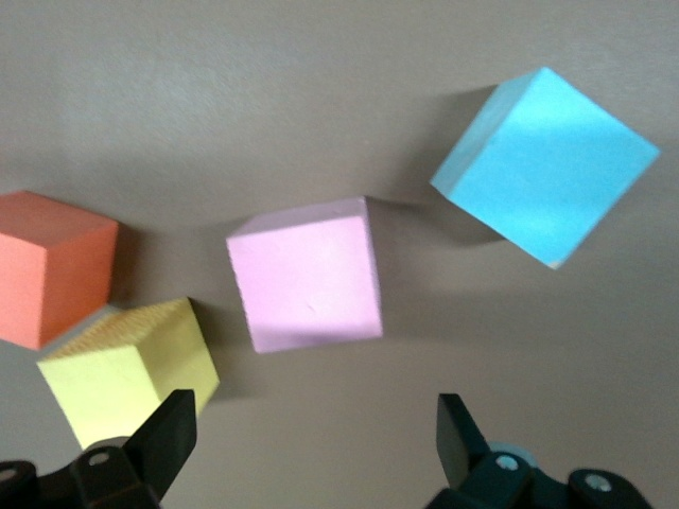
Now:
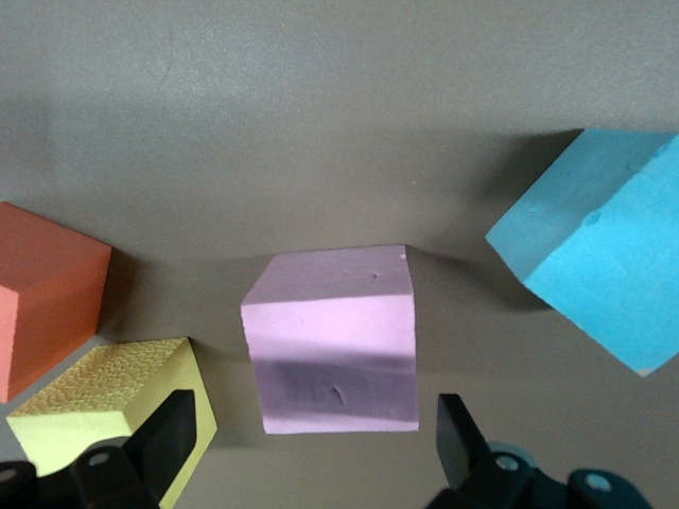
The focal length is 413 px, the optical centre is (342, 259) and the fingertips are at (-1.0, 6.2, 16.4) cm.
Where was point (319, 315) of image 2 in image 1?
[291, 241]
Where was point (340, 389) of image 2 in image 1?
[312, 305]
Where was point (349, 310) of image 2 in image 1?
[314, 234]
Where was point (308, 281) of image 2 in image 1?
[281, 221]
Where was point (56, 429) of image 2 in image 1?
[80, 370]
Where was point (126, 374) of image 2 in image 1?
[136, 325]
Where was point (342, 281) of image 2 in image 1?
[308, 217]
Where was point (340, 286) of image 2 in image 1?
[306, 219]
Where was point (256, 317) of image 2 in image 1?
[240, 248]
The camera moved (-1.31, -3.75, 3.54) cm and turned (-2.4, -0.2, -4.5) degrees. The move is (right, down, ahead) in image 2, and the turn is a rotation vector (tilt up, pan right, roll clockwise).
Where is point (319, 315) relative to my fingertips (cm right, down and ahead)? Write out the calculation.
In image 1: (291, 241)
Lens distortion: small
With the camera's turn undone = (291, 241) rotated by (2.4, 0.2, 4.5) degrees = (295, 220)
Parallax in y = 220 − 315 = -95 px
Pixels from centre = 220 − 259 = -39 px
Depth = (focal length × move down − pixels from centre × move ahead) / parallax = (413 × (-3.75) − (-39) × 3.54) / (-95) = (-1548.75 − (-138.06)) / (-95) = -1410.69 / (-95) = 14.8 cm
Right of the camera = (x − centre x) × depth / focal length = (319 − 342) × 14.8 / 413 = -0.8 cm
Down from the camera = (y − centre y) × depth / focal length = (315 − 259) × 14.8 / 413 = 2.0 cm
Offset = (right, down, depth) − fingertips = (-0.8, 2.0, 14.8) − (-1.0, 6.2, 16.4) = (0.2, -4.2, -1.6) cm
Would closing now pinch that exact spot? no
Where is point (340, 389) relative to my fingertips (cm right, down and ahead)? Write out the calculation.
In image 1: (312, 305)
Lens distortion: small
With the camera's turn undone = (312, 305) rotated by (2.4, 0.2, 4.5) degrees = (311, 285)
Parallax in y = 285 − 389 = -104 px
Pixels from centre = 285 − 259 = 26 px
Depth = (focal length × move down − pixels from centre × move ahead) / parallax = (413 × (-3.75) − 26 × 3.54) / (-104) = (-1548.75 − 92.04) / (-104) = -1640.79 / (-104) = 15.8 cm
Right of the camera = (x − centre x) × depth / focal length = (340 − 342) × 15.8 / 413 = -0.1 cm
Down from the camera = (y − centre y) × depth / focal length = (389 − 259) × 15.8 / 413 = 5.0 cm
Offset = (right, down, depth) − fingertips = (-0.1, 5.0, 15.8) − (-1.0, 6.2, 16.4) = (0.9, -1.2, -0.6) cm
Would closing now pinch that exact spot? maybe
